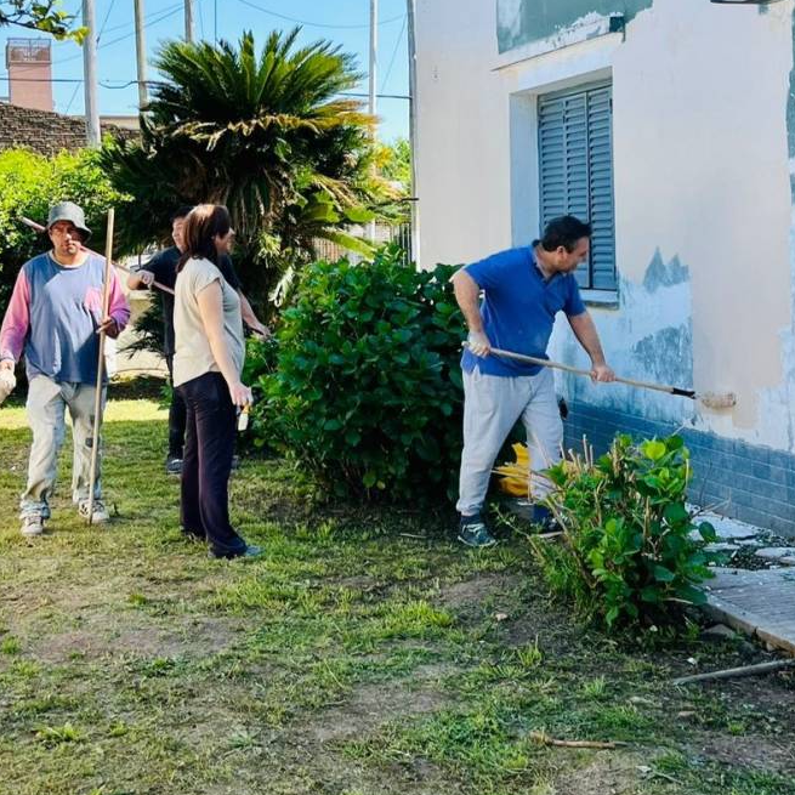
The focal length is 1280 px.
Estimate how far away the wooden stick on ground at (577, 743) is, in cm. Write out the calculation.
Edge pixels: (530, 735), (625, 747)
Real span ≈ 29.9 cm
Span in the image = √((625 - 530)² + (747 - 735)²) = 96 px
Distance = focal length × real span / span in the image = 1280 × 29.9 / 96 = 398.7 cm
